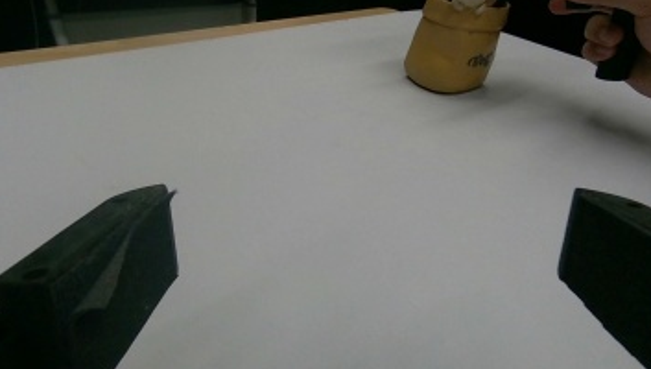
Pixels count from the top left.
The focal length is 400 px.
Depth order question: does the spot at (356,67) come after the spot at (511,181) going away from the camera? Write 1 for yes and 0 for no.
1
depth of the spot at (574,318)
I need it in mm. Digits only.
184
Identify whichever of the spot at (224,17) and the spot at (279,257) lies farther from the camera.
spot at (224,17)
How far does the camera sit from the spot at (535,268)? I need it in mm. Digits only.
208
What is the true 3D distance from the spot at (511,181) to the spot at (356,67)? I need it in mm. Digits only.
213
what's the real distance the spot at (535,268) to the spot at (35,242)
I need it in mm. Digits only.
249
the depth at the spot at (35,242)? I need it in mm. Digits only.
191
